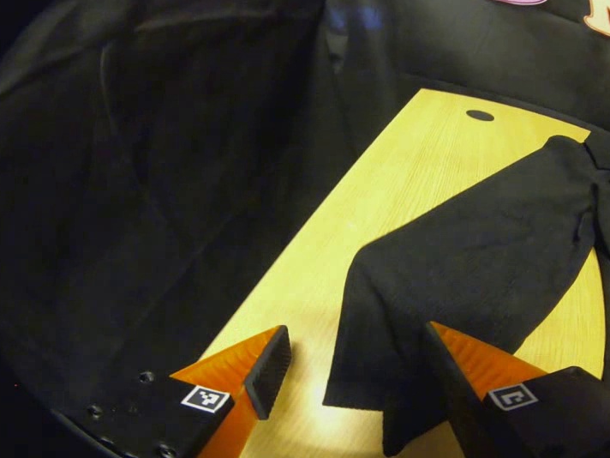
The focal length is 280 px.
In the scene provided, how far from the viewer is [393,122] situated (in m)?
0.367

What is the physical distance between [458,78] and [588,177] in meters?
0.529

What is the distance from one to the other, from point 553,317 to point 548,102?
70.6cm

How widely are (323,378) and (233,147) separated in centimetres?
38.6

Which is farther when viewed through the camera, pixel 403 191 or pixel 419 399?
pixel 403 191

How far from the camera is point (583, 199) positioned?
0.173m

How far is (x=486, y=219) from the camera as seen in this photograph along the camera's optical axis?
19.0 centimetres

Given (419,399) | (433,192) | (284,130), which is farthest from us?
(284,130)

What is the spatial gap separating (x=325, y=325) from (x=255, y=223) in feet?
1.212

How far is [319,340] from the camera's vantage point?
0.518 ft

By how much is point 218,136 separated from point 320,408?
38.8 cm

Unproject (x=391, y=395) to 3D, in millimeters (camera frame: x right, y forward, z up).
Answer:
(42, 120, -107)

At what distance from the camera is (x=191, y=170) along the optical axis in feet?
1.114

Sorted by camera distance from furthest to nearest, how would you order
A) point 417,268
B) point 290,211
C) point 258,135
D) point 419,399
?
1. point 290,211
2. point 258,135
3. point 417,268
4. point 419,399

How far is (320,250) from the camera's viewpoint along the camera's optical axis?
212 mm

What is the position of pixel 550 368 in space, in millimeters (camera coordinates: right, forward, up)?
(150, 98, -110)

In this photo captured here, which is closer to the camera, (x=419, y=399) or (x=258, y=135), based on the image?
(x=419, y=399)

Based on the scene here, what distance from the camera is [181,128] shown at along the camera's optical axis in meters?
0.303

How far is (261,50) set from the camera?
0.378 m

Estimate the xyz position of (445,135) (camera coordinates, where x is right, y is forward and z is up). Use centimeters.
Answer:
(19.1, 31.8, 14.7)

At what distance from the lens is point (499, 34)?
1.214 ft

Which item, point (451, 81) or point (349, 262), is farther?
point (451, 81)

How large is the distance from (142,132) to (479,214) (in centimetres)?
35.9
